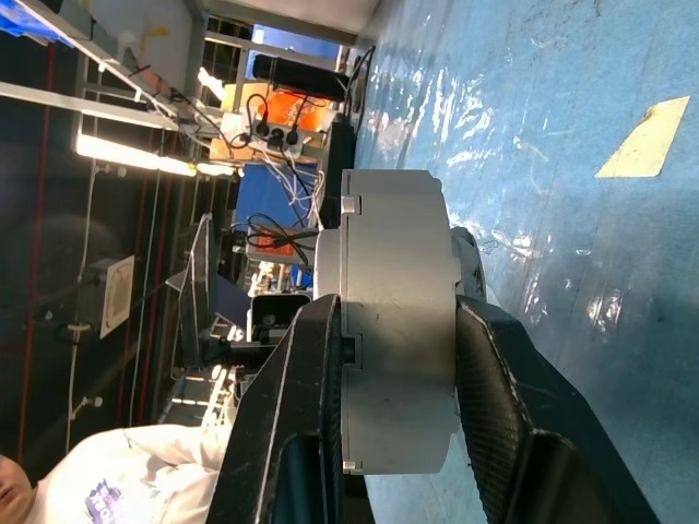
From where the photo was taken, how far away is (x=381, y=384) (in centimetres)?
9.3

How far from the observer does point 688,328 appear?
110 mm

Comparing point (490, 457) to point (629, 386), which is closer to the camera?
point (490, 457)

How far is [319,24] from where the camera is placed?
3.292ft

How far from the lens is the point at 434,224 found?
3.95 inches

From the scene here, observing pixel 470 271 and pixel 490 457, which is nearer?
pixel 490 457

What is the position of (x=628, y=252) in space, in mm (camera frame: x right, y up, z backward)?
(89, 4, -132)

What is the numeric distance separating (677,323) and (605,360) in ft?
0.09

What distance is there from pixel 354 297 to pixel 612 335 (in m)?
0.09

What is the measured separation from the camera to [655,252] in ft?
0.40

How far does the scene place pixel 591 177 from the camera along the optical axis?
0.15m

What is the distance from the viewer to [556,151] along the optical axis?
0.18 m

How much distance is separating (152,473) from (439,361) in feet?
3.45

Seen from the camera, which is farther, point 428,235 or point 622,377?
point 622,377

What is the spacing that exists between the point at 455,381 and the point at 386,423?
0.73 inches

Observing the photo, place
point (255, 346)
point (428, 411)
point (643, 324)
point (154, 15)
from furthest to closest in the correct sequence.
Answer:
1. point (154, 15)
2. point (255, 346)
3. point (643, 324)
4. point (428, 411)

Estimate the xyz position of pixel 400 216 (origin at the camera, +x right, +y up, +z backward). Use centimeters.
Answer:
(1.3, 1.2, -10.3)

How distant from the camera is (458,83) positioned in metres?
0.31

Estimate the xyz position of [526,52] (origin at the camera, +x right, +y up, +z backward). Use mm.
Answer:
(95, 111, -220)

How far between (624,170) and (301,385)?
0.13 metres

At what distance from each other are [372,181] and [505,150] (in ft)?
0.45

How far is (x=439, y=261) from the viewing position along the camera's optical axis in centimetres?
9.4

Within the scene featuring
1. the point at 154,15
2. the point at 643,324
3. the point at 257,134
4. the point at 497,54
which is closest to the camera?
the point at 643,324
